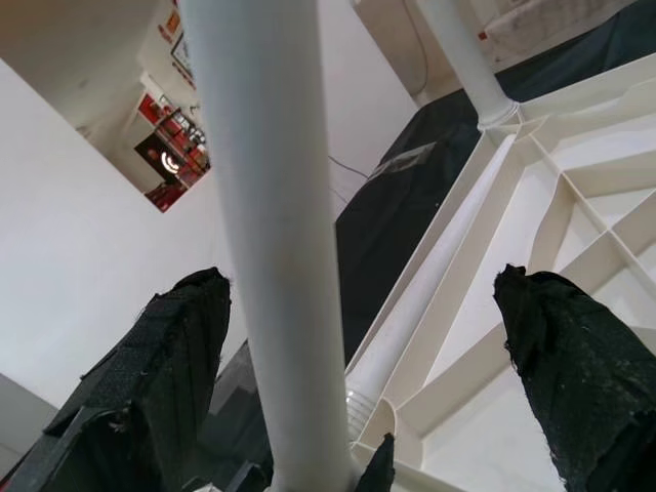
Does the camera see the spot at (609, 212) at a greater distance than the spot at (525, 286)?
Yes
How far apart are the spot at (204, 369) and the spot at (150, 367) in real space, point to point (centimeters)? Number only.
2.0
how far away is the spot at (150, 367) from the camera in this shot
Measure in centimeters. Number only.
6.6
